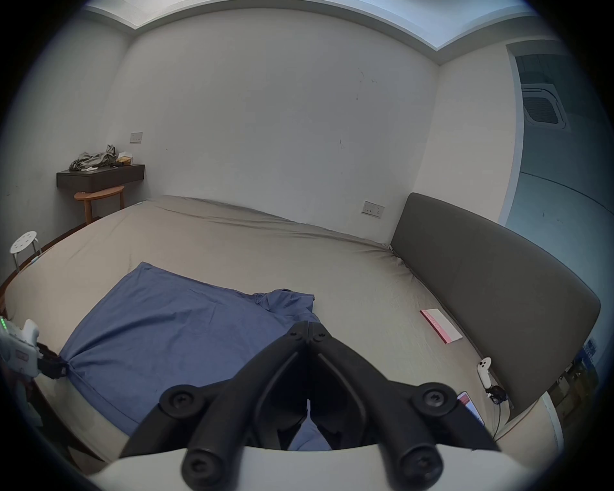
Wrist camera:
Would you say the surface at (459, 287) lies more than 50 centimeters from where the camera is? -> yes
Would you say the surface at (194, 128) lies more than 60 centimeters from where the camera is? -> yes
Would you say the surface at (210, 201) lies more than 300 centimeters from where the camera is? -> no
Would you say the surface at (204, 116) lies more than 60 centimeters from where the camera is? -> yes
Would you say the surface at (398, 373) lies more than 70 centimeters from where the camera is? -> no
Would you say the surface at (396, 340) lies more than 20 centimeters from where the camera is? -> yes
